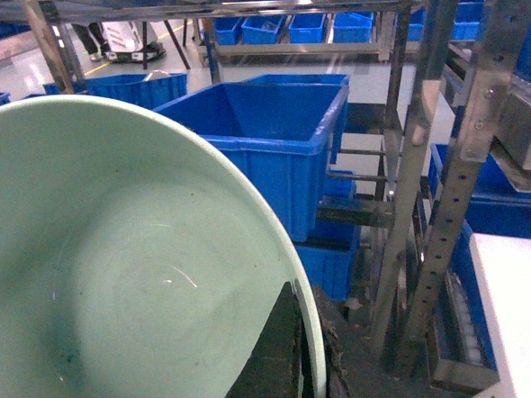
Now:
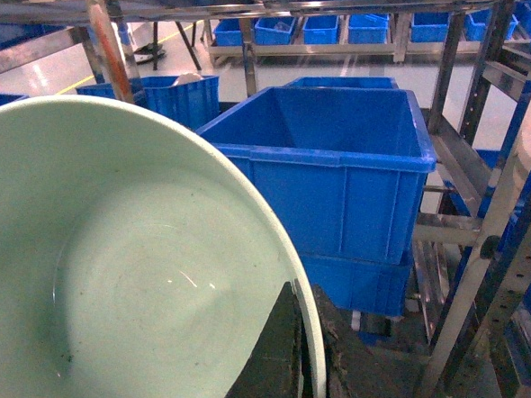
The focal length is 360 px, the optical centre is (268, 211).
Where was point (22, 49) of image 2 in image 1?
out of view
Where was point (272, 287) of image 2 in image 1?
moved
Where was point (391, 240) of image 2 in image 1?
[291, 218]
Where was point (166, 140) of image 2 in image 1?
on the gripper
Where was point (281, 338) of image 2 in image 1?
on the gripper
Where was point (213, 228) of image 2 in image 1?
moved
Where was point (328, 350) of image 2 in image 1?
on the gripper
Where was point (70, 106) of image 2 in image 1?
on the gripper
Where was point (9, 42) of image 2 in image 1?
out of view
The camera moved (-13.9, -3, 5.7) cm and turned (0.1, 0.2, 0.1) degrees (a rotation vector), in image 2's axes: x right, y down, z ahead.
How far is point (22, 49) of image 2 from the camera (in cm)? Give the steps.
Same point in image 1: out of view, so can't triangulate
Depth ≈ 113.4 cm
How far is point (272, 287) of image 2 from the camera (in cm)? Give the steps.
Same point in image 1: it moved, so can't triangulate
Depth ≈ 10.3 cm
